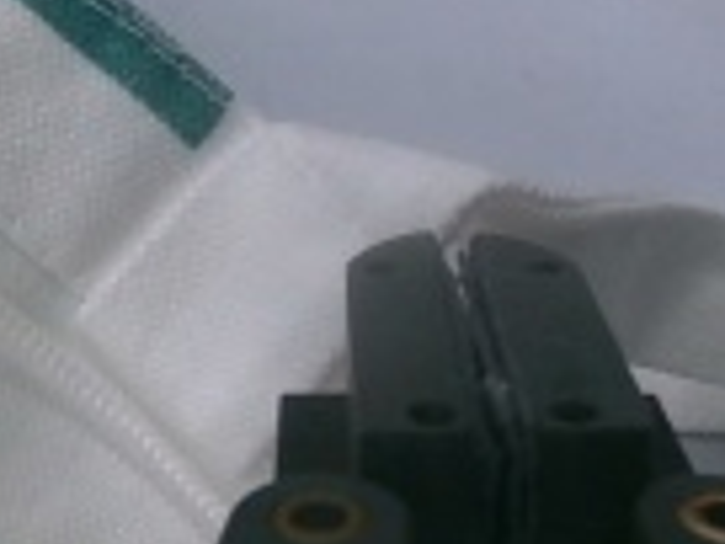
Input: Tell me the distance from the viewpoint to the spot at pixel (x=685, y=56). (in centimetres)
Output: 22.4 centimetres
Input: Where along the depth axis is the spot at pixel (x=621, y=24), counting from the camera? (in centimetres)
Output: 23.0 centimetres
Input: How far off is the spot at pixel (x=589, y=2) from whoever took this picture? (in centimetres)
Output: 23.4 centimetres
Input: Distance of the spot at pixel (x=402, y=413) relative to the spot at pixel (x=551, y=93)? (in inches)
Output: 5.9 inches
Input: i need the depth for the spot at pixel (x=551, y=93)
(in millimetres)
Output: 219 millimetres
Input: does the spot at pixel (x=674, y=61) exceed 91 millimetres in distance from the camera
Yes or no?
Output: yes
